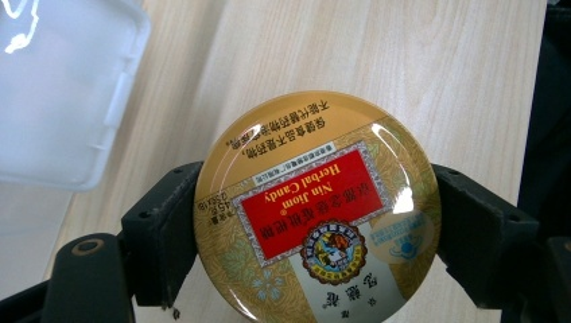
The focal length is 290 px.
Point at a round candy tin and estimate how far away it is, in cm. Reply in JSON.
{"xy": [318, 202], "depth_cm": 7.6}
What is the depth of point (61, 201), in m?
0.150
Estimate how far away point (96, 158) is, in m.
0.101
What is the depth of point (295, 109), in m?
0.077
